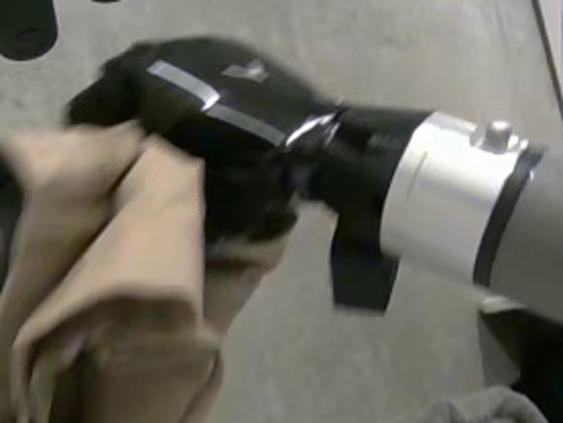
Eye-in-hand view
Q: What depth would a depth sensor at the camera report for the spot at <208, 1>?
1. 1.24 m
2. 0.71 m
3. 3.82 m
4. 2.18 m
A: 1
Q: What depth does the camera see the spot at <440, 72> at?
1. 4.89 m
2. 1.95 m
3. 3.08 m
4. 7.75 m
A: 2
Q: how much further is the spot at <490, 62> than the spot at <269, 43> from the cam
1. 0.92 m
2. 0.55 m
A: 1
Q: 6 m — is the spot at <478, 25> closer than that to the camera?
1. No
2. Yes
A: 2
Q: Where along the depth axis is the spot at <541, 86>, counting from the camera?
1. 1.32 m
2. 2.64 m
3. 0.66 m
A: 2
